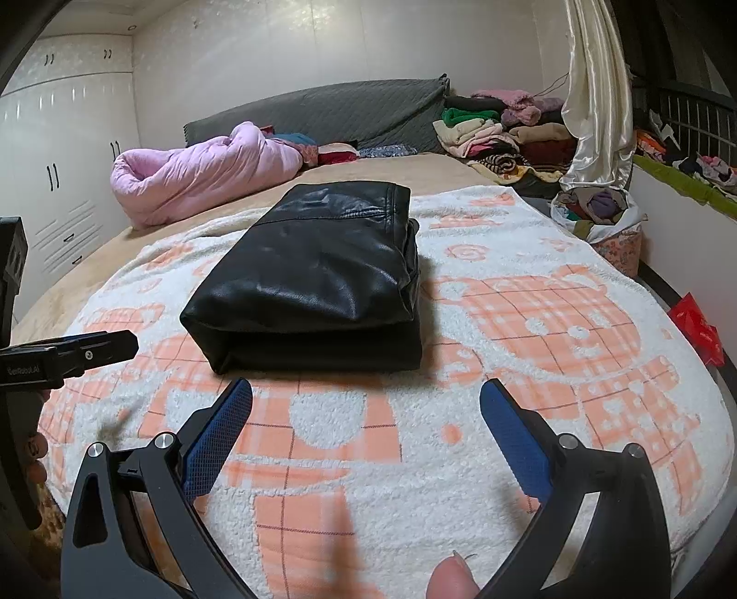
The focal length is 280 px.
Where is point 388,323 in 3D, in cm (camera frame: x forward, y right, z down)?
(20.6, 1.5, 1.5)

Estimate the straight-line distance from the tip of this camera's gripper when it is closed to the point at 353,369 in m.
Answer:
0.104

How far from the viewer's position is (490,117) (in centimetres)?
130.6

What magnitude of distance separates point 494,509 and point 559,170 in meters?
1.859

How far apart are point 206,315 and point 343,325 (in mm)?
127

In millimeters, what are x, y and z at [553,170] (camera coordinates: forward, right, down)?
(1306, 1134, -802)

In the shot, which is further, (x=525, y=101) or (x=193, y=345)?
(x=525, y=101)

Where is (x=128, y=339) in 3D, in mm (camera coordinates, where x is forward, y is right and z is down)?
(134, -157, 24)

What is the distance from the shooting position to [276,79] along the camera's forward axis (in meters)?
1.687

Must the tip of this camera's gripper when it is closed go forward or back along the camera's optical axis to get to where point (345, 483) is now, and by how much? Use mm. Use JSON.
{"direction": "forward", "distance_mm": 25}

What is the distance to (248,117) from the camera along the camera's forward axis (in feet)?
5.686

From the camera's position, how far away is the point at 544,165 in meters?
1.312

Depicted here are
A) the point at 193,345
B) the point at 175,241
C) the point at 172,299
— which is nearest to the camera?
the point at 193,345

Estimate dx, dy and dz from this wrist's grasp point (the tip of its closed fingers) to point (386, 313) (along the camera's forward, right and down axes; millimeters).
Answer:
(73, 13, -29)

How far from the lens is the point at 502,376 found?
21.1 centimetres

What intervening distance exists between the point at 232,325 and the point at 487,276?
0.299 m

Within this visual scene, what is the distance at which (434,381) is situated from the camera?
219 millimetres

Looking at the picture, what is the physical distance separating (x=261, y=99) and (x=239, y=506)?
2566 mm

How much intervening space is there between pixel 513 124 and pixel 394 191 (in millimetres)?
1566

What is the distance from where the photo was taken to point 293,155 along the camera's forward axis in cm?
130.1

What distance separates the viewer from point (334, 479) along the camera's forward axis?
6.18 inches

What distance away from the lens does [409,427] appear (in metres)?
0.189

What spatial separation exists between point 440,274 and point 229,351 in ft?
0.870

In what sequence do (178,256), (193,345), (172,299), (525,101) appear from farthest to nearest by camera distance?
(525,101)
(178,256)
(172,299)
(193,345)

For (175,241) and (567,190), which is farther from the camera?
(567,190)

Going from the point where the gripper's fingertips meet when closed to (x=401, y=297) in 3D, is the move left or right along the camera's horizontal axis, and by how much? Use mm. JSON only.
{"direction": "right", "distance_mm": 24}
